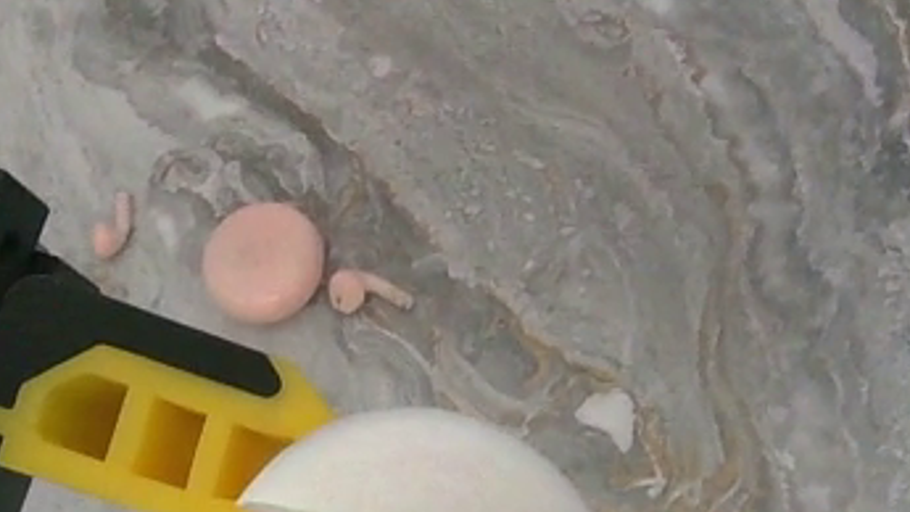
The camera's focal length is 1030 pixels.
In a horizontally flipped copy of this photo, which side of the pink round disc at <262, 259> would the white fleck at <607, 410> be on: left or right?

left

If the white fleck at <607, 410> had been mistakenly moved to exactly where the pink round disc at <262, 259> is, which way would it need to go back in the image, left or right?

right

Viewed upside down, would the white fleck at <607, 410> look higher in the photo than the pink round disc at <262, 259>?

yes

